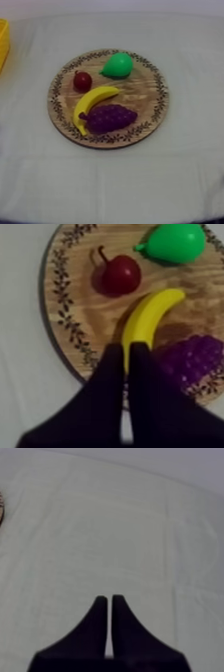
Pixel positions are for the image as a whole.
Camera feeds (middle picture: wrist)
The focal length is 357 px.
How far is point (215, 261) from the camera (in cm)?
56.6
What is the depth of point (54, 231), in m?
0.474
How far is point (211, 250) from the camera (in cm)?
57.0
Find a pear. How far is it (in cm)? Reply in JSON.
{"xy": [177, 241], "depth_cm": 48.3}
